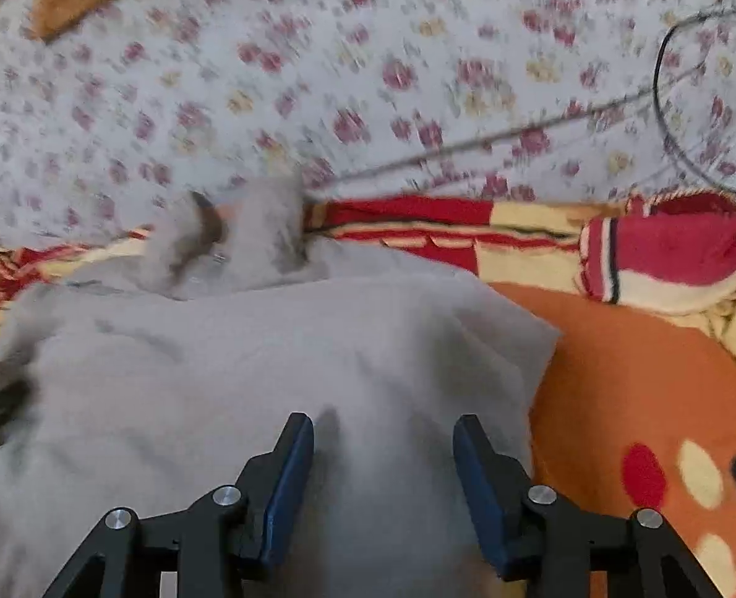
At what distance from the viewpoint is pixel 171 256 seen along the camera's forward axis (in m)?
0.249

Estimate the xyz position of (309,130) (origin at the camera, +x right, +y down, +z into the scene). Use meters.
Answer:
(-0.049, -0.140, 0.291)

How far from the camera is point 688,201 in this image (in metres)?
0.230

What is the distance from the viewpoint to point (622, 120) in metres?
0.242

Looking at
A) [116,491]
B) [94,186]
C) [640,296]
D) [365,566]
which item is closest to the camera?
[365,566]

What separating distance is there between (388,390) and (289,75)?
0.933ft

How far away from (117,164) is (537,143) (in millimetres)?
410

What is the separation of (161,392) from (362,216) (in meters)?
0.204

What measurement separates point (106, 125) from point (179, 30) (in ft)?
0.430

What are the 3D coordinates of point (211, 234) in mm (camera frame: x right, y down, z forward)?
(-123, -52, 280)

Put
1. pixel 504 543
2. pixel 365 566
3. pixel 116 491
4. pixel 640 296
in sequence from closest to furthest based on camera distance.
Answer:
pixel 504 543 → pixel 365 566 → pixel 116 491 → pixel 640 296

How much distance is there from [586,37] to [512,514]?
1.176ft

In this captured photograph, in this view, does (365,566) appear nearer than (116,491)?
Yes

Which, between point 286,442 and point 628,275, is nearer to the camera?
point 286,442

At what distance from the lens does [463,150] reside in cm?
27.9

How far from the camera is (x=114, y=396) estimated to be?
0.153m

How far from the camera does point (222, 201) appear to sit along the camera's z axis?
0.321 metres

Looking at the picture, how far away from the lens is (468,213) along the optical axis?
0.283 metres

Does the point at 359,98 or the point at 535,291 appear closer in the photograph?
the point at 535,291

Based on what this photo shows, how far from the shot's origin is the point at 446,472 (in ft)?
0.350

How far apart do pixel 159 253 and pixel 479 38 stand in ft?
1.004

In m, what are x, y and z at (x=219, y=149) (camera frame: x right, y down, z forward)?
(-0.134, -0.136, 0.306)

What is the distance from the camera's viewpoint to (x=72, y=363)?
0.561ft
